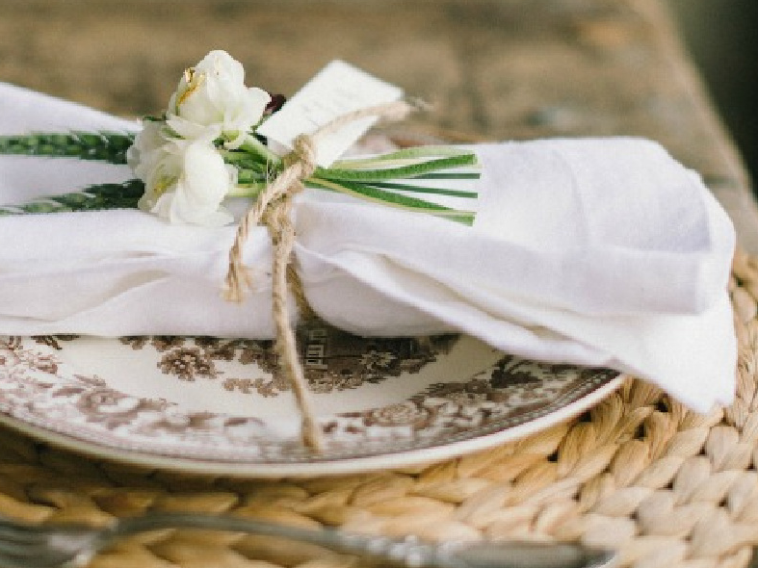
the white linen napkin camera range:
61.6 centimetres.
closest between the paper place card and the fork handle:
The fork handle.
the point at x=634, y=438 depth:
60.5 centimetres.
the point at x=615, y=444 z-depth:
60.1 centimetres.
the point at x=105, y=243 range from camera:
62.1 centimetres.
